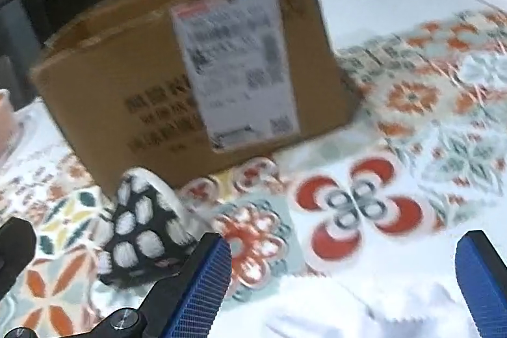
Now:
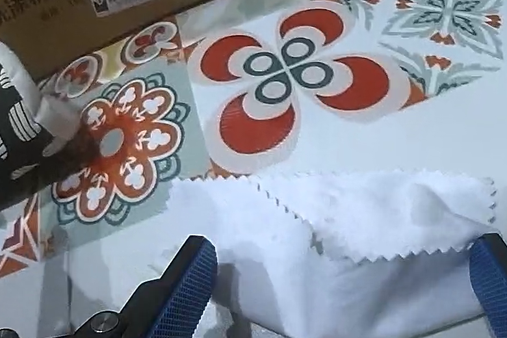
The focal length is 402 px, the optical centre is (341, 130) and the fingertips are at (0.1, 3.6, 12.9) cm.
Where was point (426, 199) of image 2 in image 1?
[439, 291]
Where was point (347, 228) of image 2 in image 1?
[388, 305]
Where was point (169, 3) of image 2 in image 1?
[267, 145]
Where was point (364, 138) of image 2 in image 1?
[404, 253]
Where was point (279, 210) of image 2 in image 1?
[350, 296]
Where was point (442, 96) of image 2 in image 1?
[456, 225]
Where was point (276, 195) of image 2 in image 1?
[347, 287]
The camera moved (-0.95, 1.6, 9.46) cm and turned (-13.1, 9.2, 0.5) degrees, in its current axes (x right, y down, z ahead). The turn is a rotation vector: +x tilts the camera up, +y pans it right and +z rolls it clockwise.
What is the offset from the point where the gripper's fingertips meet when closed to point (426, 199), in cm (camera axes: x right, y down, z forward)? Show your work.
Same point in image 1: (439, 291)
Lens distortion: too large to triangulate
Depth by eye: about 12.5 cm
Right of the camera = (x - centre x) * depth / focal length = (426 - 341) * 12.5 / 402 = 2.6 cm
Down from the camera = (y - centre y) * depth / focal length = (199 - 130) * 12.5 / 402 = 2.1 cm
From the fingertips = (right, down, depth) - fingertips = (2.6, 2.1, 12.5) - (0.1, 3.6, 12.9) = (2.5, -1.5, -0.4) cm
Would closing now pinch that exact spot? maybe
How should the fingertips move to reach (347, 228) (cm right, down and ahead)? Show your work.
Same point in image 1: (388, 305)
Lens distortion: too large to triangulate
Depth by eye: about 11.8 cm
Right of the camera = (x - centre x) * depth / focal length = (347 - 341) * 11.8 / 402 = 0.2 cm
Down from the camera = (y - centre y) * depth / focal length = (228 - 130) * 11.8 / 402 = 2.9 cm
From the fingertips = (right, down, depth) - fingertips = (0.2, 2.9, 11.8) - (0.1, 3.6, 12.9) = (0.1, -0.7, -1.1) cm
Would closing now pinch that exact spot? yes
